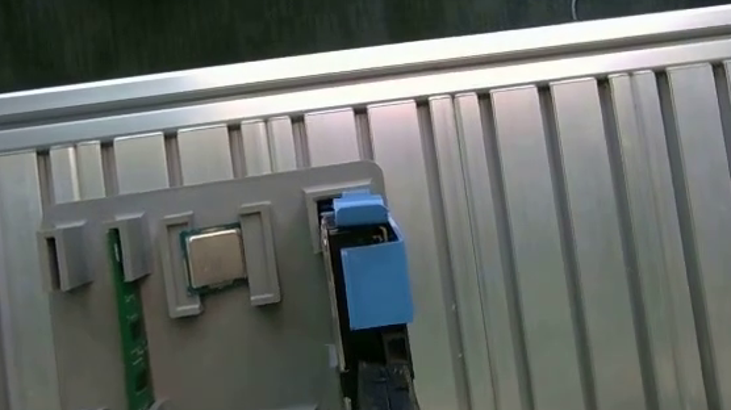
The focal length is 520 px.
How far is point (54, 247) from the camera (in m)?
0.289
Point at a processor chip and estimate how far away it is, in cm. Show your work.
Location: (213, 254)
Edges: (210, 229), (218, 286)
Apparent size = √((218 − 210)² + (286 − 229)²) = 58 px
Real size ≈ 3.4 cm
Distance from the camera = focal length × real size / apparent size = 520 × 3.4 / 58 = 30.5 cm
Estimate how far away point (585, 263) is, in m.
0.329
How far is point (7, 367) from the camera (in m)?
0.308
